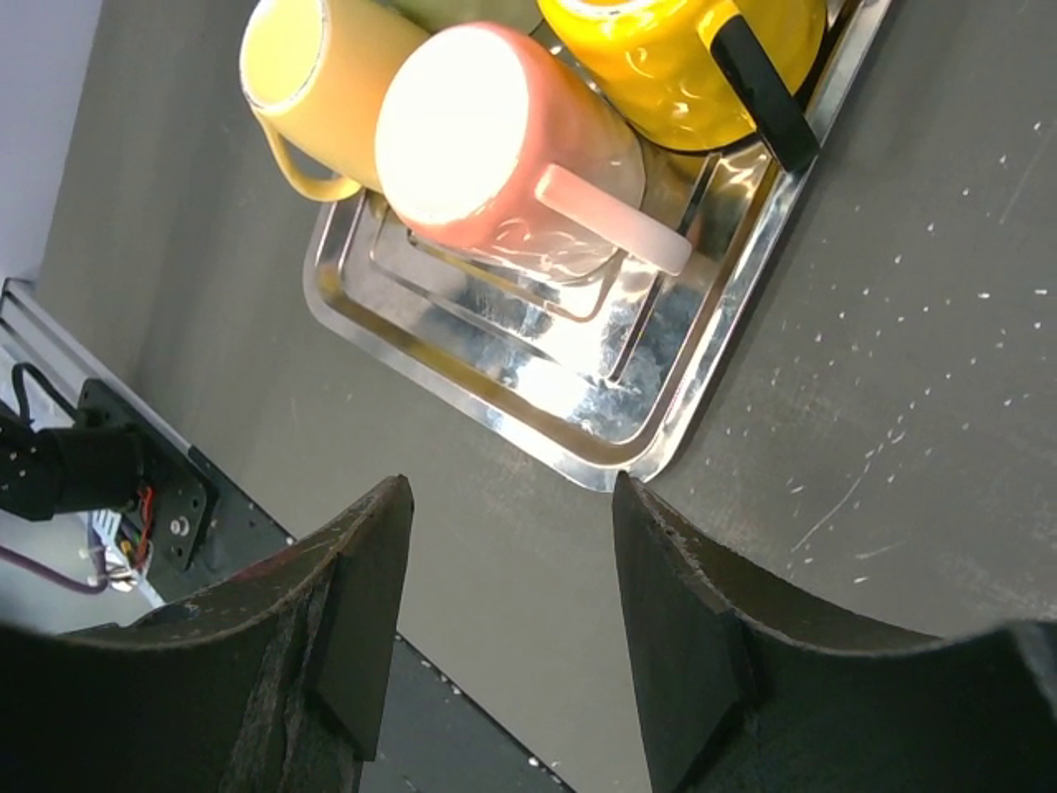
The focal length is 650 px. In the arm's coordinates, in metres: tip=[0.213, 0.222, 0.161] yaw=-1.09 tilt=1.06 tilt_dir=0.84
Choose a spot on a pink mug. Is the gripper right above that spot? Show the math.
Pink mug: at (507, 166)
Spot straight below the gripper: (700, 475)
Offset right in the picture ≈ -0.038 m
Offset up in the picture ≈ 0.108 m
Picture right, in the arm's axes = (cos(yaw), sin(yaw)) = (cos(-1.09), sin(-1.09)) = (0.462, -0.887)
Picture up, in the arm's axes = (-sin(yaw), cos(yaw)) = (0.887, 0.462)
Move = offset right × picture right + offset up × picture up = -0.038 × (0.462, -0.887) + 0.108 × (0.887, 0.462) = (0.078, 0.084) m
Goal = tip + move = (0.213, 0.222) + (0.078, 0.084) = (0.291, 0.306) m
Distance to move = √(0.078² + 0.084²) = 0.115 m
Lined up (within 0.02 m)? 0.115 ≥ 0.02, so no
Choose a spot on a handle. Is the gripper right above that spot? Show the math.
Handle: at (567, 194)
Spot straight below the gripper: (700, 475)
Offset right in the picture ≈ -0.022 m
Offset up in the picture ≈ 0.100 m
Picture right, in the arm's axes = (cos(yaw), sin(yaw)) = (cos(-1.09), sin(-1.09)) = (0.462, -0.887)
Picture up, in the arm's axes = (-sin(yaw), cos(yaw)) = (0.887, 0.462)
Move = offset right × picture right + offset up × picture up = -0.022 × (0.462, -0.887) + 0.100 × (0.887, 0.462) = (0.079, 0.066) m
Goal = tip + move = (0.213, 0.222) + (0.079, 0.066) = (0.292, 0.288) m
Distance to move = √(0.079² + 0.066²) = 0.103 m
Lined up (within 0.02 m)? 0.103 ≥ 0.02, so no
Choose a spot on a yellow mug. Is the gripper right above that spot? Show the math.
Yellow mug: at (321, 61)
Spot straight below the gripper: (700, 475)
Offset right in the picture ≈ -0.118 m
Offset up in the picture ≈ 0.164 m
Picture right, in the arm's axes = (cos(yaw), sin(yaw)) = (cos(-1.09), sin(-1.09)) = (0.462, -0.887)
Picture up, in the arm's axes = (-sin(yaw), cos(yaw)) = (0.887, 0.462)
Move = offset right × picture right + offset up × picture up = -0.118 × (0.462, -0.887) + 0.164 × (0.887, 0.462) = (0.091, 0.180) m
Goal = tip + move = (0.213, 0.222) + (0.091, 0.180) = (0.304, 0.402) m
Distance to move = √(0.091² + 0.180²) = 0.202 m
Lined up (within 0.02 m)? 0.202 ≥ 0.02, so no
